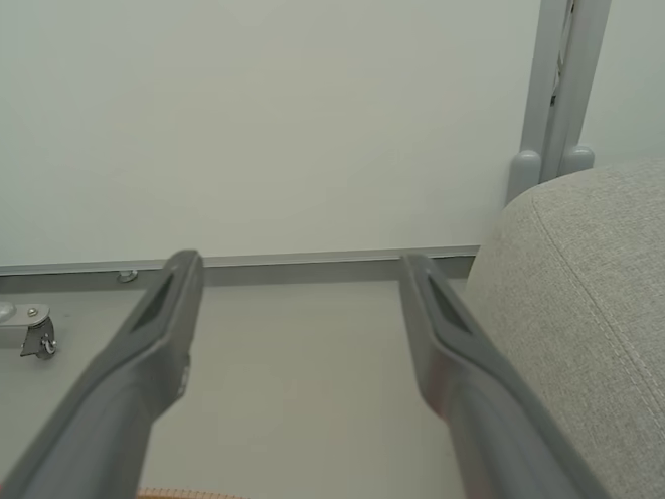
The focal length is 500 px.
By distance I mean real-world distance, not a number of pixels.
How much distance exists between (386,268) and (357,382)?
239 mm

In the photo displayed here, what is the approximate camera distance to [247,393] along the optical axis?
64.8 cm

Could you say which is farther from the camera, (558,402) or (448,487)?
(448,487)

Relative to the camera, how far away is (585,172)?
1.400ft

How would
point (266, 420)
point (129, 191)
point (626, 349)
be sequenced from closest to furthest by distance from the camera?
point (626, 349) < point (266, 420) < point (129, 191)

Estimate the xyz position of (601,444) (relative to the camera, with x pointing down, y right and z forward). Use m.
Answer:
(0.100, 0.138, 0.271)

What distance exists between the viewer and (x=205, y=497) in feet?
1.299

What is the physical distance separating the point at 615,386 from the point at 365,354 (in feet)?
1.418

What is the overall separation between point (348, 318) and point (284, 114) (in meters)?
0.313

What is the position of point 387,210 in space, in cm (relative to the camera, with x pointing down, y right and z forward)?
(-5.6, 7.9, 72.4)

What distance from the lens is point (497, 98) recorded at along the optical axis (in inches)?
24.86

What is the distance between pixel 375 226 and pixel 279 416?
0.299 metres

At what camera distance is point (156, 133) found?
2.129ft

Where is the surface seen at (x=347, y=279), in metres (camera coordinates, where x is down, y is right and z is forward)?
(0.049, 0.024, 0.823)

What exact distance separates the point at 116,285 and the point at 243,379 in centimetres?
34.0

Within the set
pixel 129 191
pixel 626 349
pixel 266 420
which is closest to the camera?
pixel 626 349

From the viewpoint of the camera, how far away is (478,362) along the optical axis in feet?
0.277

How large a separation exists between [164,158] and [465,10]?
1.403 ft

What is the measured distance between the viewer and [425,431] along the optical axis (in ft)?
1.950

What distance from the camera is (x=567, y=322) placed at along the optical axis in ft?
1.061

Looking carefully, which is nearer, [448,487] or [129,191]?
[448,487]

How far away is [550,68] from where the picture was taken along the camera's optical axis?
61.4 centimetres
